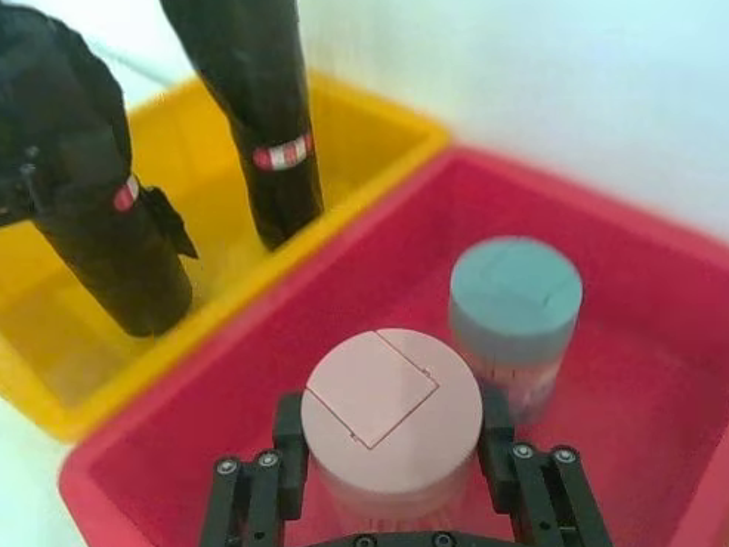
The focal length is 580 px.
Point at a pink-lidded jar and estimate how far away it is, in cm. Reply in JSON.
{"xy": [391, 404], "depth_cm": 15.2}
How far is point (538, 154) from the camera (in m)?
0.300
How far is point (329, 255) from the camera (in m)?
0.259
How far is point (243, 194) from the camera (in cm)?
39.6
